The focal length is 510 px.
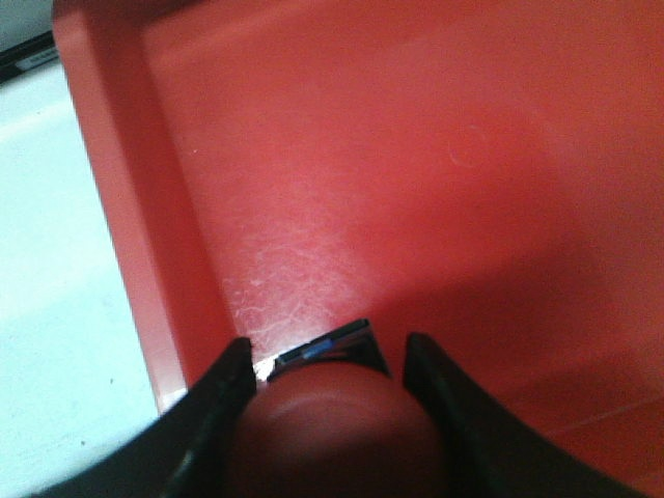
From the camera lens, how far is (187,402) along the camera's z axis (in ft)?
0.278

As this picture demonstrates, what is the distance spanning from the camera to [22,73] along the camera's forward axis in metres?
0.238

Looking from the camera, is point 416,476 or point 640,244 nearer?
point 416,476

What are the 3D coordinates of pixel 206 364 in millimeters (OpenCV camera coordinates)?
(-45, 47, 189)

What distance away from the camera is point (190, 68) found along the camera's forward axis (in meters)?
0.227

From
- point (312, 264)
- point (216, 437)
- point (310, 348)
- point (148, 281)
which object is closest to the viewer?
point (216, 437)

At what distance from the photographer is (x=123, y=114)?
204mm

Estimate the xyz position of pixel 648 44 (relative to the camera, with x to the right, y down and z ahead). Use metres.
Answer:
(0.126, -0.076, 0.202)

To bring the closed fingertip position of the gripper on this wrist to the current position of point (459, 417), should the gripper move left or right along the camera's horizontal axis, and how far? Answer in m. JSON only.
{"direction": "right", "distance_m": 0.017}

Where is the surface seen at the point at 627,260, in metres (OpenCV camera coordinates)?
(0.111, 0.009, 0.192)

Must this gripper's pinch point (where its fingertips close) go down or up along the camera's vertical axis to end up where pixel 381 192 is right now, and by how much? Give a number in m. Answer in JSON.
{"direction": "up", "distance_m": 0.050}

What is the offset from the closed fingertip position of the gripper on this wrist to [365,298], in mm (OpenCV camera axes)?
(12, -8, 86)

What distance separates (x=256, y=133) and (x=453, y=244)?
9.5 centimetres

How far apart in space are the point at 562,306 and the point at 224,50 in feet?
0.576

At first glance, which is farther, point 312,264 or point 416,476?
point 312,264

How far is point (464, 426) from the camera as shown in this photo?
3.02 inches

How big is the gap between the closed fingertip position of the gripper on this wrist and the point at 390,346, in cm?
8.5

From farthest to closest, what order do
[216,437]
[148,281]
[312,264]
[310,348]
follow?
[312,264]
[148,281]
[310,348]
[216,437]

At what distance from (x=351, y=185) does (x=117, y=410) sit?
5.26 inches

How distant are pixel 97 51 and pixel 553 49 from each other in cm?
18.2

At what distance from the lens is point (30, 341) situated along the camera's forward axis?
220 mm

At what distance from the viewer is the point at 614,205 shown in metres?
0.195

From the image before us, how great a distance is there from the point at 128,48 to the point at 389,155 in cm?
12.2

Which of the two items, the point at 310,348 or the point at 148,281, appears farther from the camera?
the point at 148,281

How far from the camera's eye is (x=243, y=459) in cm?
8.3

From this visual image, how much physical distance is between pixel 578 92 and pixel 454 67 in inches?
1.92

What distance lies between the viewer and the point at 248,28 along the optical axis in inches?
8.94
